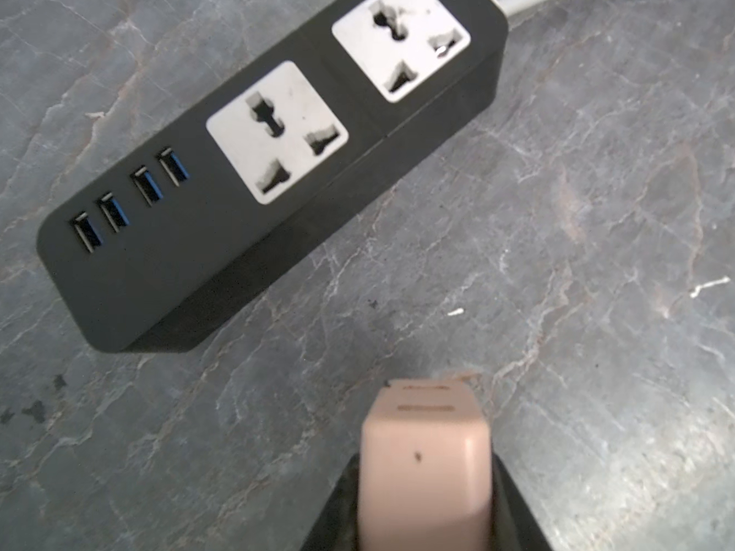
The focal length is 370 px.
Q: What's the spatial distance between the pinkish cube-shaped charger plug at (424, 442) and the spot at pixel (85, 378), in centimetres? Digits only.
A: 13.8
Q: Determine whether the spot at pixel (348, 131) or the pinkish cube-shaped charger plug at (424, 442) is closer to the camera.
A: pinkish cube-shaped charger plug at (424, 442)
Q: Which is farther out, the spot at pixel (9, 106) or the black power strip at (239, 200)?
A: spot at pixel (9, 106)
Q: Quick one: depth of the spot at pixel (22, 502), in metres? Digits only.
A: 0.150
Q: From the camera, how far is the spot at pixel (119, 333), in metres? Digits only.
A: 0.119
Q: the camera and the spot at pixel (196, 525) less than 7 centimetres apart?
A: No.
